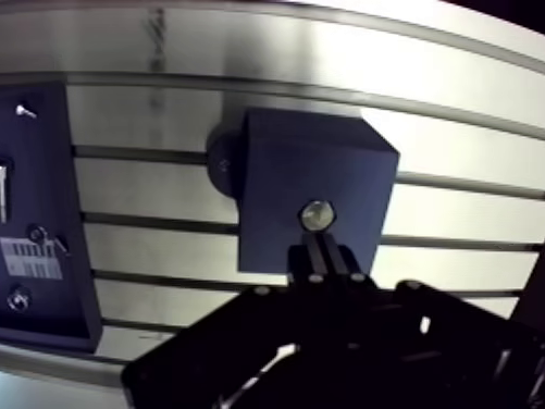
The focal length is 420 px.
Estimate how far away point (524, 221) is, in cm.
28.9
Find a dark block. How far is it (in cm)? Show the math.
Location: (290, 163)
Opposite edges: (243, 189), (390, 198)
Apparent size = √((390 - 243)² + (198 - 189)²) = 147 px
Real size ≈ 7.5 cm
Depth = focal length · real size / apparent size = 420 · 7.5 / 147 = 21.4 cm
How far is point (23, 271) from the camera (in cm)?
30.0
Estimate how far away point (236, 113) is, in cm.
25.4
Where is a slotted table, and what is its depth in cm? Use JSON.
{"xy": [482, 163], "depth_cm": 26.7}
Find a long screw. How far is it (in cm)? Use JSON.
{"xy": [2, 187], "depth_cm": 25.7}
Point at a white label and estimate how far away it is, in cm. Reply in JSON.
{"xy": [29, 258], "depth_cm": 29.4}
